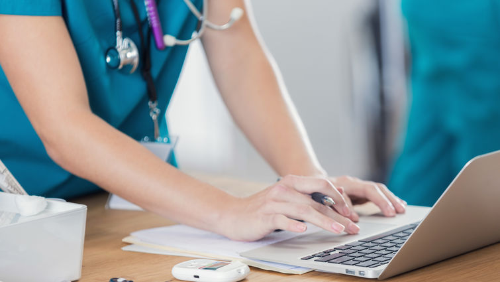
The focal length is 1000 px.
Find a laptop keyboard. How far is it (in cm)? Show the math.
Location: (367, 249)
Opposite edges: (302, 259), (416, 226)
Span in pixels = sqrt((416 - 302)^2 + (259 - 226)^2) = 119 px
Actual span: about 15.3 cm
Depth = focal length * actual span / span in pixels = 1000 * 15.3 / 119 = 128.6 cm
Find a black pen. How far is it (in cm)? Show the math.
Location: (320, 198)
Opposite edges: (277, 178), (334, 204)
Span in pixels = sqrt((334 - 277)^2 + (204 - 178)^2) = 63 px
Actual span: about 8.6 cm
Depth = focal length * actual span / span in pixels = 1000 * 8.6 / 63 = 136.5 cm
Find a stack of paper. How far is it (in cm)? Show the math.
Location: (208, 245)
Opposite edges: (123, 239), (311, 269)
Span in pixels = sqrt((311 - 123)^2 + (269 - 239)^2) = 190 px
Actual span: about 26.7 cm
Depth = focal length * actual span / span in pixels = 1000 * 26.7 / 190 = 140.5 cm
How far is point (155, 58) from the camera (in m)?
1.740
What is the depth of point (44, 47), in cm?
145.9
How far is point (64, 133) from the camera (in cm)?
147.0
